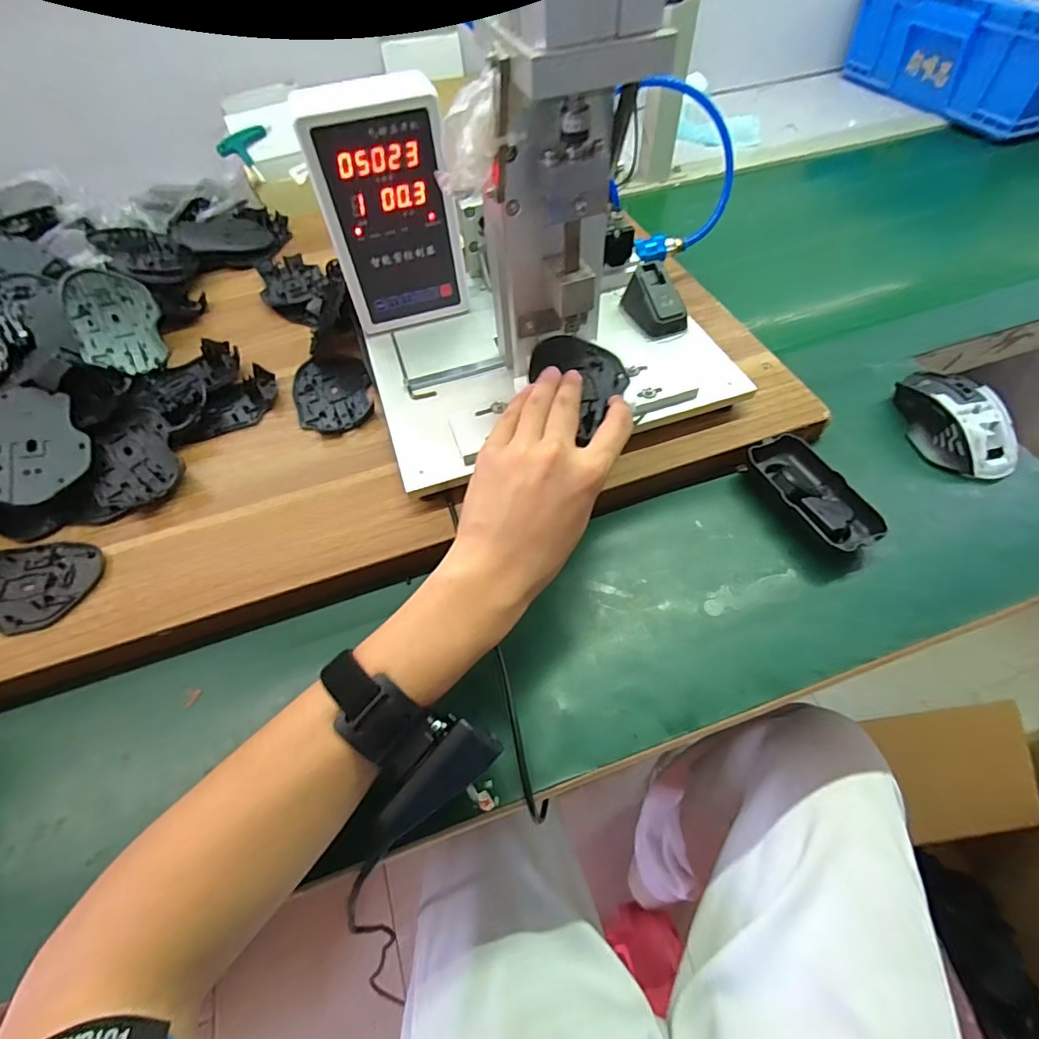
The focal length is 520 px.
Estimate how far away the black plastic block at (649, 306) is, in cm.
48.2
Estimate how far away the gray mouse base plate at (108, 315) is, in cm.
50.8
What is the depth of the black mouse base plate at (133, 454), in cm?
44.4
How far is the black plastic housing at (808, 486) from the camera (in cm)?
40.6
